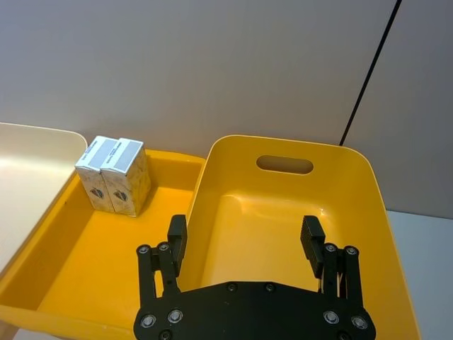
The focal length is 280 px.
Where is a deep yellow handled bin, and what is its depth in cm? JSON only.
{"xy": [258, 187], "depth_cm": 43.4}
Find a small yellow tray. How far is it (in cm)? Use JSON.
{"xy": [69, 285], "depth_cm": 34.7}
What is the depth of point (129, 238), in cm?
39.4
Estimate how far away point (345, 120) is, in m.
0.338
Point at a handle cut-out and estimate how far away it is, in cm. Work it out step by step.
Position in the image: (271, 163)
Edges: (256, 161), (313, 167)
Span in the image = sqrt((313 - 256)^2 + (167 - 161)^2) = 57 px
Physical span: about 8.2 cm
Depth = focal length * physical span / span in the image = 280 * 8.2 / 57 = 40.3 cm
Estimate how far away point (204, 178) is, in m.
0.336
